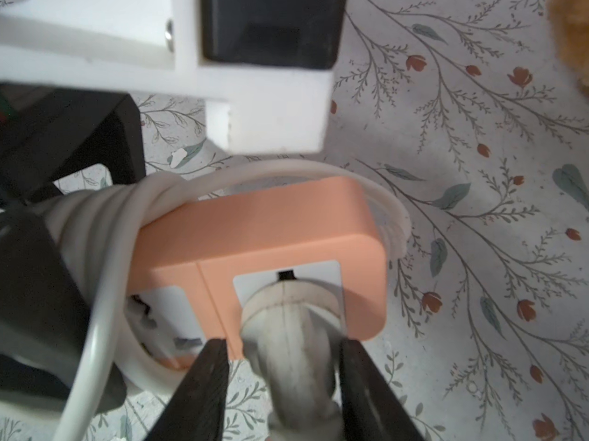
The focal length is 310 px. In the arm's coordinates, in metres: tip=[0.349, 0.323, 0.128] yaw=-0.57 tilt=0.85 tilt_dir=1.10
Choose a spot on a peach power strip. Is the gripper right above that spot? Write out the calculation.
Peach power strip: pixel (235, 243)
Where the gripper would land: (285, 359)
Error right in the image ≈ -0.014 m
Error up in the image ≈ 0.030 m
Image right, in the arm's axes = (cos(yaw), sin(yaw)) = (cos(-0.57), sin(-0.57)) = (0.842, -0.540)
Image up, in the arm's axes = (-sin(yaw), cos(yaw)) = (0.540, 0.842)
Move = error right · image right + error up · image up = -0.014 · (0.842, -0.540) + 0.030 · (0.540, 0.842) = (0.004, 0.033) m
New position = tip + move = (0.349, 0.323) + (0.004, 0.033) = (0.353, 0.356) m
Distance to move = √(0.004² + 0.033²) = 0.033 m
Lined up (within 0.02 m)? 0.033 ≥ 0.02, so no
